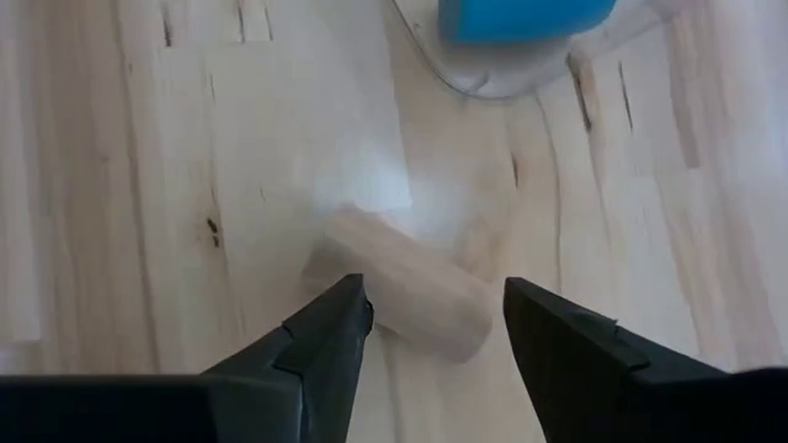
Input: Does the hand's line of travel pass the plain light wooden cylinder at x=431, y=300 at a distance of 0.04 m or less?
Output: yep
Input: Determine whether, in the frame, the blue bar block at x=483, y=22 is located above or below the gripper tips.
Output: In the frame, the blue bar block at x=483, y=22 is above the gripper tips.
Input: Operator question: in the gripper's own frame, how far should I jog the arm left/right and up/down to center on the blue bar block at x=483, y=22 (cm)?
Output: The sideways and vertical offset from the gripper's axis to the blue bar block at x=483, y=22 is 1.8 cm right and 7.2 cm up.
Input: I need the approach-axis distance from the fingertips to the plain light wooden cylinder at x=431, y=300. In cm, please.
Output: The remaining forward travel before the fingers are even with the plain light wooden cylinder at x=431, y=300 is 2.9 cm.
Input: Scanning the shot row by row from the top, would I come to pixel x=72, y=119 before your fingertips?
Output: Yep.
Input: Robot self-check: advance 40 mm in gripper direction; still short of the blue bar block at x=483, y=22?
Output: yep
